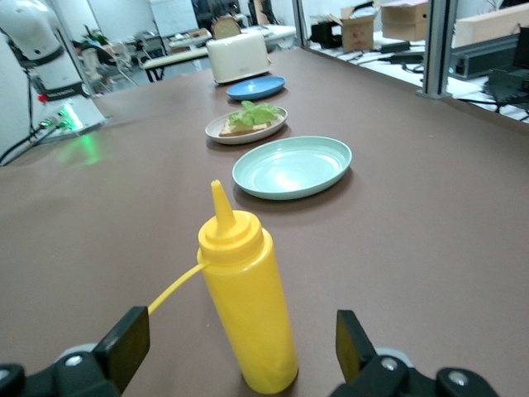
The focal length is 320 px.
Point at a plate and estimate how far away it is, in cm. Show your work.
Pixel: (287, 169)
Edge pixels: (233, 176), (351, 159)
Apparent size = sqrt((351 - 233)^2 + (176 - 159)^2) = 119 px
Physical size ≈ 19.1 cm
Depth = focal length * physical size / apparent size = 320 * 19.1 / 119 = 51.4 cm
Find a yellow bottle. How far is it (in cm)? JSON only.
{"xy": [241, 272], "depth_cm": 17.7}
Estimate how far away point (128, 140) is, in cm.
89.6
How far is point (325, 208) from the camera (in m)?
0.444
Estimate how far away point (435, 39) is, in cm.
66.5
